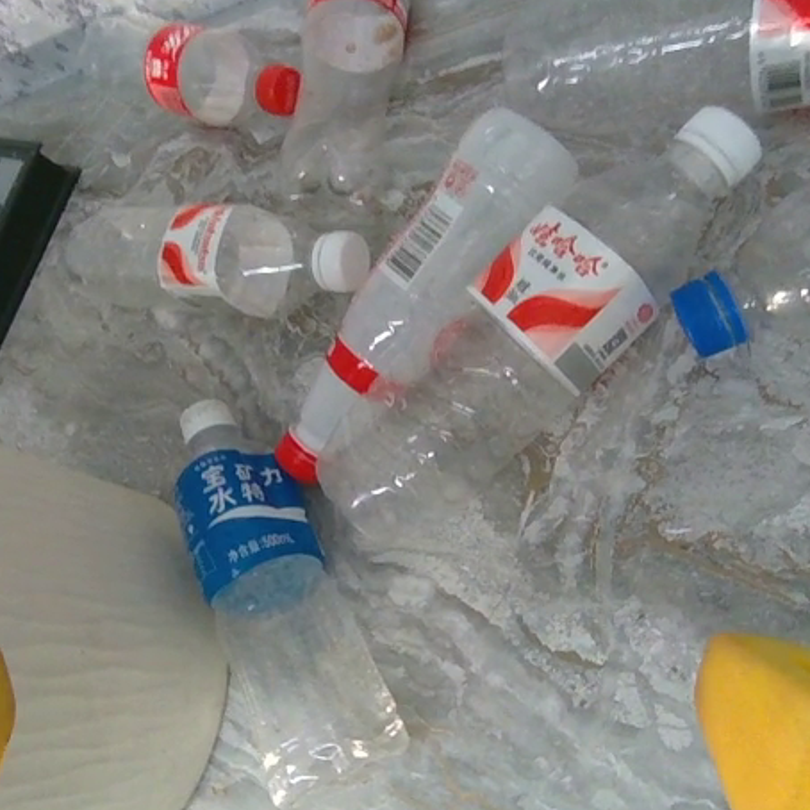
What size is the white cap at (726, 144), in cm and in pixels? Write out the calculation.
True size ≈ 3.1 cm
Edge pixels: (694, 116), (752, 166)
Size in pixels = √((752 − 694)² + (166 − 116)²) = 77 px
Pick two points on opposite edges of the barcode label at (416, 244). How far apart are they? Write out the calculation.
True size ≈ 3.9 cm
Edge pixels: (395, 274), (447, 203)
Size in pixels = √((447 − 395)² + (274 − 203)²) = 88 px
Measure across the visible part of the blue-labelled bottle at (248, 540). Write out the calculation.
True size ≈ 20.5 cm
Edge pixels: (195, 406), (344, 779)
Size in pixels = √((344 − 195)² + (779 − 406)²) = 402 px
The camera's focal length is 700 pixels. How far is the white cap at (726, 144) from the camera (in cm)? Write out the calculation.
Depth = focal length × true size / size in pixels = 700 × 3.1 / 77 = 28.2 cm
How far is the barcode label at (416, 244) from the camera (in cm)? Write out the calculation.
Depth = focal length × true size / size in pixels = 700 × 3.9 / 88 = 31.0 cm
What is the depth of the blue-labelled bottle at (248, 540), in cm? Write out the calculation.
Depth = focal length × true size / size in pixels = 700 × 20.5 / 402 = 35.7 cm
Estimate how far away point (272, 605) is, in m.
0.354
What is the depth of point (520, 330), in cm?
27.8
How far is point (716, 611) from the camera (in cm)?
26.8
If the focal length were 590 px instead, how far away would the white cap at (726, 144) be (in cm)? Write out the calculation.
Depth = focal length × true size / size in pixels = 590 × 3.1 / 77 = 23.8 cm
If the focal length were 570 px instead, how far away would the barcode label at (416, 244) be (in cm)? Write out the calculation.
Depth = focal length × true size / size in pixels = 570 × 3.9 / 88 = 25.3 cm
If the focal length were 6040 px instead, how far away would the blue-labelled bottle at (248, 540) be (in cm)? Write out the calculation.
Depth = focal length × true size / size in pixels = 6040 × 20.5 / 402 = 308.0 cm
